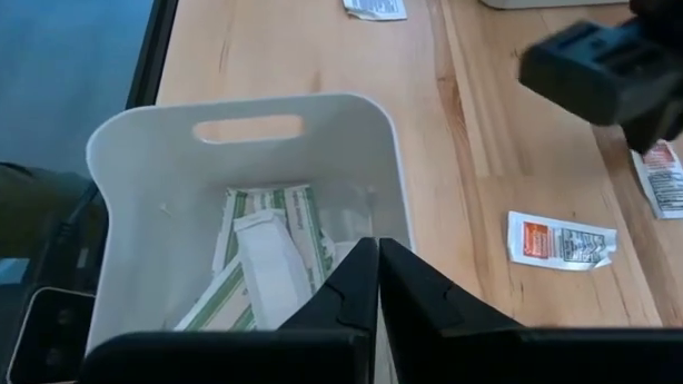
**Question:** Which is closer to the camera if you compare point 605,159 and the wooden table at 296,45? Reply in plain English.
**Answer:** Measured from the camera, the closer of point 605,159 and the wooden table at 296,45 is point 605,159.

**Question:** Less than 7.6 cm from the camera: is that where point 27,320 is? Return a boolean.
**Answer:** false

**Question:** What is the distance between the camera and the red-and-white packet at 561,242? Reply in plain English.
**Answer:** Measured from the camera, the red-and-white packet at 561,242 is 0.217 m away.

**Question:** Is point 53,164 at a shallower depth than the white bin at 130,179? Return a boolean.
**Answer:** false

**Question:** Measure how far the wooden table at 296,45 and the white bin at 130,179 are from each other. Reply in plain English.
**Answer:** The real-world distance between the wooden table at 296,45 and the white bin at 130,179 is approximately 0.168 m.

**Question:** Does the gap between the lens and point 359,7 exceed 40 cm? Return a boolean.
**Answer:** false

